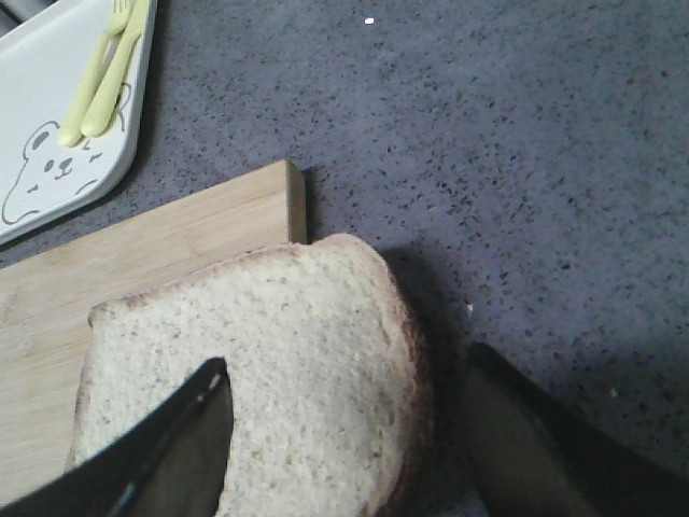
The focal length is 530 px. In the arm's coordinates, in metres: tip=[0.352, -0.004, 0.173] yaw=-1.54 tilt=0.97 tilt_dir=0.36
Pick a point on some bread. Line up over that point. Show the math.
Bread: pixel (319, 339)
Where the gripper would land: (418, 427)
Gap right in the image ≈ -0.030 m
Gap up in the image ≈ 0.030 m
Image right, in the arm's axes = (cos(yaw), sin(yaw)) = (cos(-1.54), sin(-1.54)) = (0.031, -1.000)
Image up, in the arm's axes = (-sin(yaw), cos(yaw)) = (1.000, 0.031)
Move = gap right × image right + gap up × image up = -0.030 × (0.031, -1.000) + 0.030 × (1.000, 0.031) = (0.029, 0.031) m
New position = tip + move = (0.352, -0.004) + (0.029, 0.031) = (0.381, 0.027) m
Distance to move = √(0.029² + 0.031²) = 0.042 m
Lined up to begin with (within 0.02 m)? 0.042 ≥ 0.02, so no
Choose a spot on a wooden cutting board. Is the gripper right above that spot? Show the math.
Wooden cutting board: pixel (254, 210)
Where the gripper would land: (418, 427)
Gap right in the image ≈ -0.073 m
Gap up in the image ≈ 0.104 m
Image right, in the arm's axes = (cos(yaw), sin(yaw)) = (cos(-1.54), sin(-1.54)) = (0.031, -1.000)
Image up, in the arm's axes = (-sin(yaw), cos(yaw)) = (1.000, 0.031)
Move = gap right × image right + gap up × image up = -0.073 × (0.031, -1.000) + 0.104 × (1.000, 0.031) = (0.102, 0.076) m
New position = tip + move = (0.352, -0.004) + (0.102, 0.076) = (0.454, 0.072) m
Distance to move = √(0.102² + 0.076²) = 0.127 m
Lined up (within 0.02 m)? 0.127 ≥ 0.02, so no
